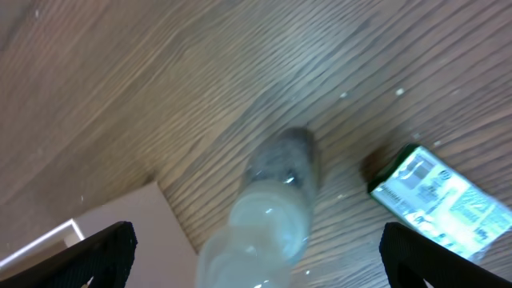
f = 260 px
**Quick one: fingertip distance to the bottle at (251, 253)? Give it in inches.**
0.3 inches

